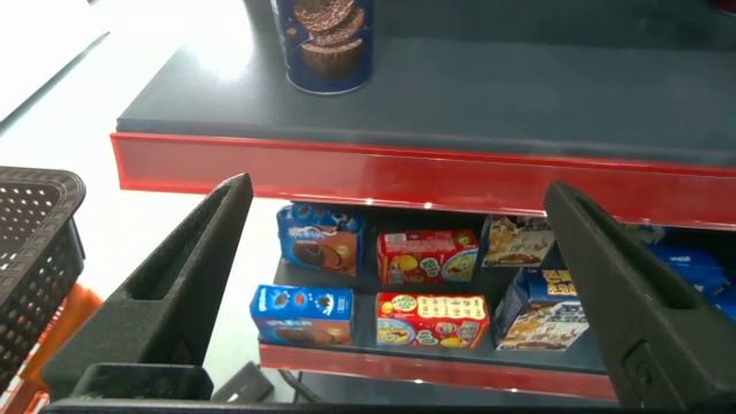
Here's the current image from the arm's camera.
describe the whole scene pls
Two black gripper fingers reach towards a dark shelving unit with red front edges. The lower shelf has blue, red and brown-and-white snack boxes, and a blue canister stands on the shelf above. A dark perforated basket is at the left, over a bright floor.
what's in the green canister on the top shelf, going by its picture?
The canister is blue; it shows chocolate-coloured treats.
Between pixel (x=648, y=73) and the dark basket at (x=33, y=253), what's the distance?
43.6 centimeters
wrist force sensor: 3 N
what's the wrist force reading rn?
The wrist force sensor reads 3 N.
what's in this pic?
A wrist camera view of a gripper in front of dark shelves with red edges, holding small snack boxes and a blue canister.
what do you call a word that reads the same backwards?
A palindrome.
